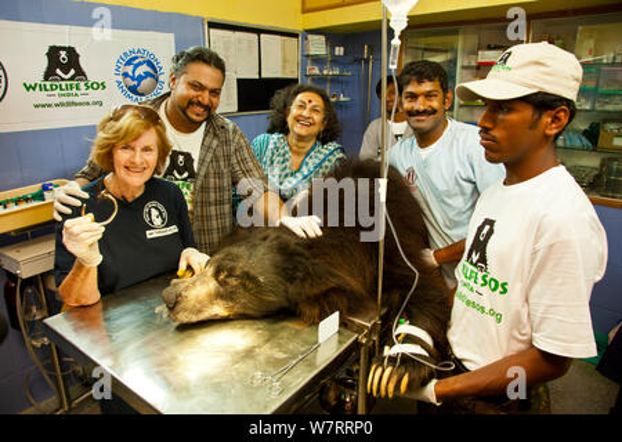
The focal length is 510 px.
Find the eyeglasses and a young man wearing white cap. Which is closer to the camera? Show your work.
Eyeglasses: at (137, 108), depth ~ 158.1 cm
Young man wearing white cap: at (523, 242), depth ~ 112.6 cm
Comparison: 112.6 < 158.1
Closer: young man wearing white cap
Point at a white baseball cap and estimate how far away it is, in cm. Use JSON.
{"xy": [527, 75], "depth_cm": 111.7}
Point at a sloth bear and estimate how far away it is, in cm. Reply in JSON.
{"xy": [331, 275], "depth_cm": 144.1}
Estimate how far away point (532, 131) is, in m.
1.13
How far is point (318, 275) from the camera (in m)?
1.44
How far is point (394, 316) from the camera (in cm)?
147.3
